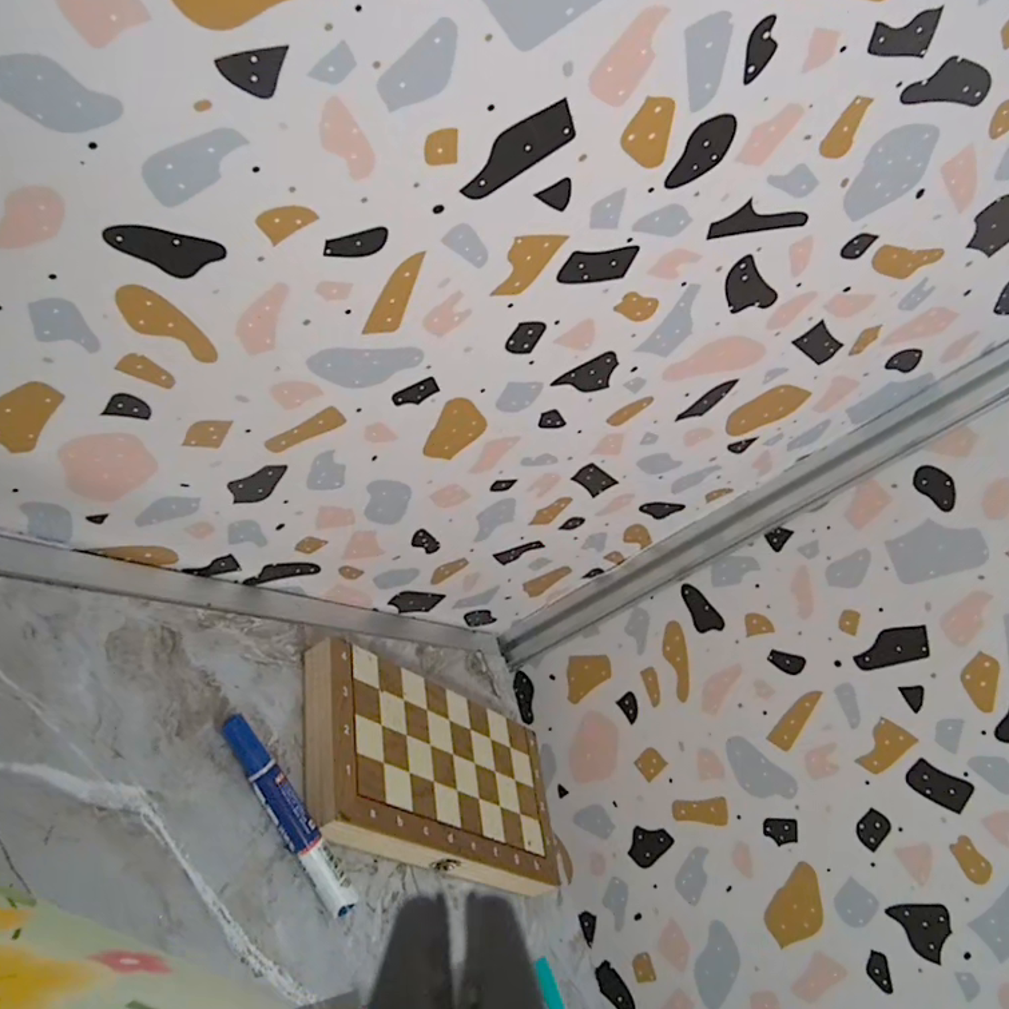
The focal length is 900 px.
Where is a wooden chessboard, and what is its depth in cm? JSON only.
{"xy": [426, 778], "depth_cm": 62.6}
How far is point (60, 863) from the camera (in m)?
0.43
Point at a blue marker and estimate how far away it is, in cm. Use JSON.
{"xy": [258, 761], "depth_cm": 53.8}
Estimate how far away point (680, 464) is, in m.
0.71
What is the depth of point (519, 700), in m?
0.90
